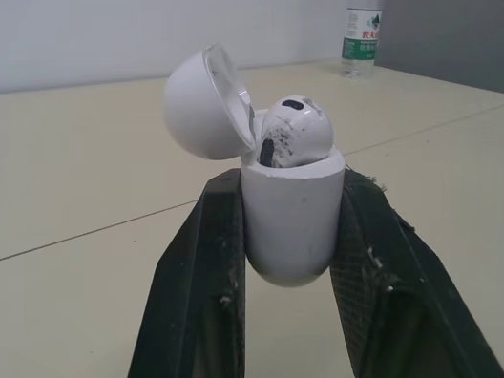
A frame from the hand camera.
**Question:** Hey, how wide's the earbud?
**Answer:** 14 millimetres.

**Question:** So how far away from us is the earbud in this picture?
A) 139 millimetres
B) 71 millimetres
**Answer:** B

